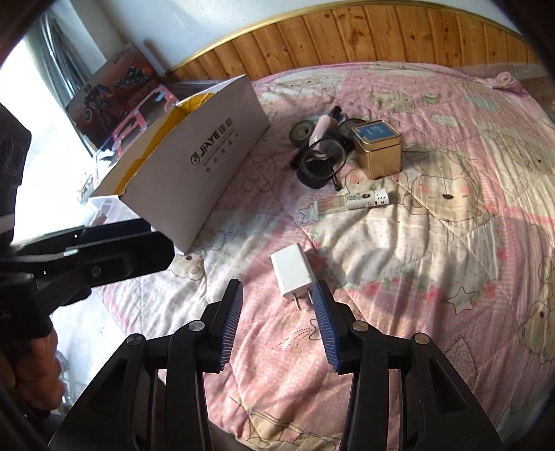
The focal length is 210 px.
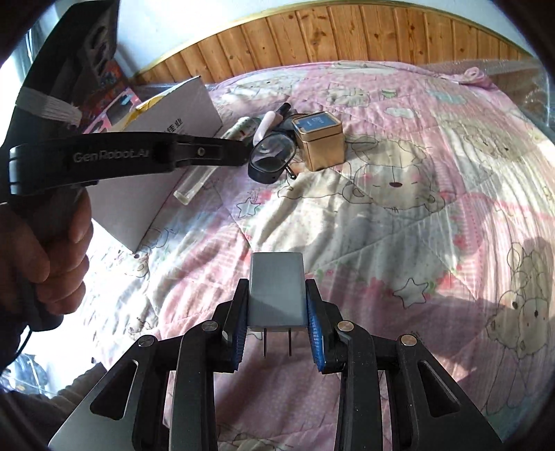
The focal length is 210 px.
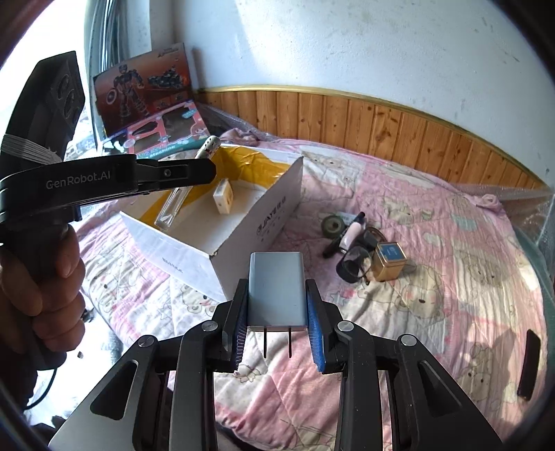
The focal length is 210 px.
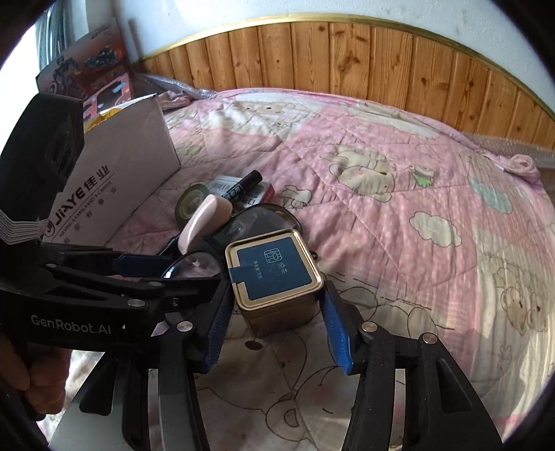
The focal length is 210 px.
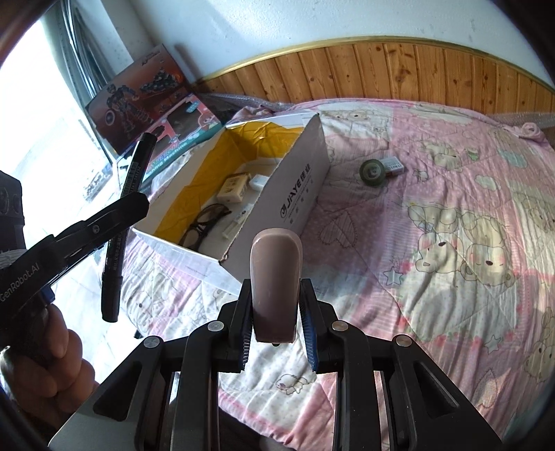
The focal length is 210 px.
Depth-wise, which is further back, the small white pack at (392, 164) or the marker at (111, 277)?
The small white pack
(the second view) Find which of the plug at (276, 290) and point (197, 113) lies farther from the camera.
Point (197, 113)
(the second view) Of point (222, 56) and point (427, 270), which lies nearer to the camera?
Point (427, 270)
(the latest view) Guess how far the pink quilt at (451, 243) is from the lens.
Approx. 22.8 centimetres
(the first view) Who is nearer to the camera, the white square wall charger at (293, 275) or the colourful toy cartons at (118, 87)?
The white square wall charger
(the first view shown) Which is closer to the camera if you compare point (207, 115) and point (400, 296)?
Point (400, 296)
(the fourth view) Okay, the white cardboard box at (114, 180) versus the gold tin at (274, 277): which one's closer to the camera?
The gold tin
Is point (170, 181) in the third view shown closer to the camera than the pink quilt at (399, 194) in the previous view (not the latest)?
Yes
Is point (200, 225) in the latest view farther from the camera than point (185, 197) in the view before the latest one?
Yes
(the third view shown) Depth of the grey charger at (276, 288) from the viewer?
Approx. 10.6 centimetres
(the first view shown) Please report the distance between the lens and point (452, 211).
Approx. 16.4 centimetres
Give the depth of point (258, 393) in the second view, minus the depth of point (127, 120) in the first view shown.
-57.5 centimetres
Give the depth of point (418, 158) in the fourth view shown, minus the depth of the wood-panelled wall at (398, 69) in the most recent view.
-14.9 centimetres
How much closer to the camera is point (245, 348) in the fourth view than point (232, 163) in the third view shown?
39.2 centimetres
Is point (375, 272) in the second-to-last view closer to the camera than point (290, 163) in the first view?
Yes
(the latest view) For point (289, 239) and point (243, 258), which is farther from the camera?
Point (243, 258)
